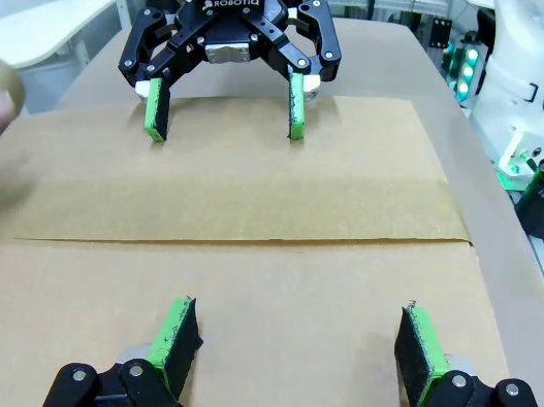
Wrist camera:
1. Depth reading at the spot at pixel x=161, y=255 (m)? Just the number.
0.176
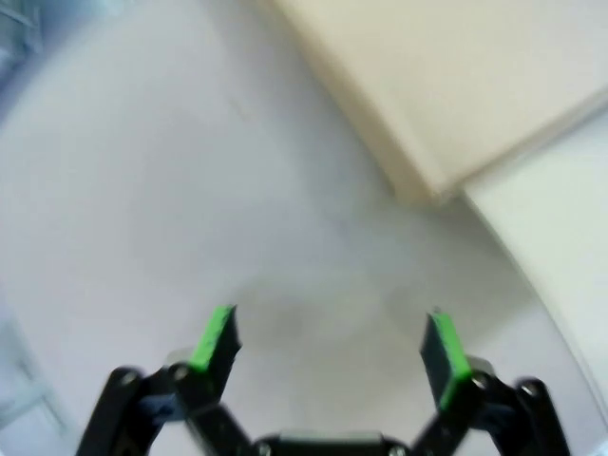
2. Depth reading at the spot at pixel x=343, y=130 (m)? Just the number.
0.200
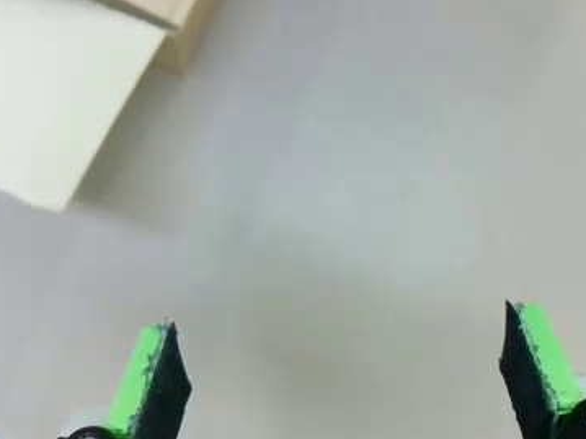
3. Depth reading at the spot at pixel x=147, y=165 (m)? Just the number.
0.411
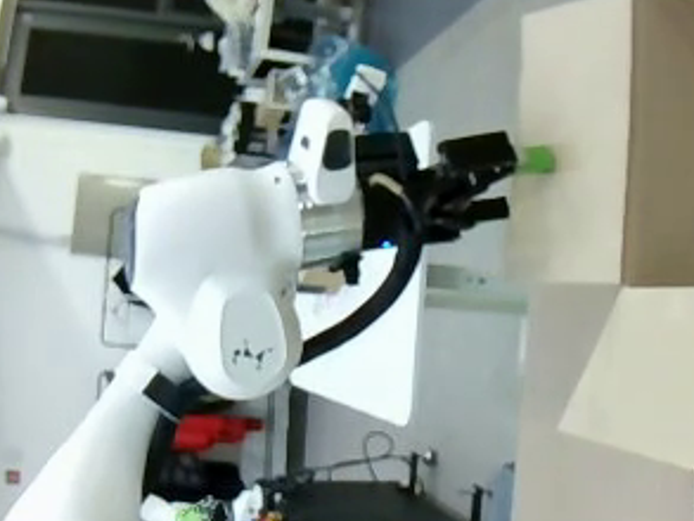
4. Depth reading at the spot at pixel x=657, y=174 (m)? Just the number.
0.634
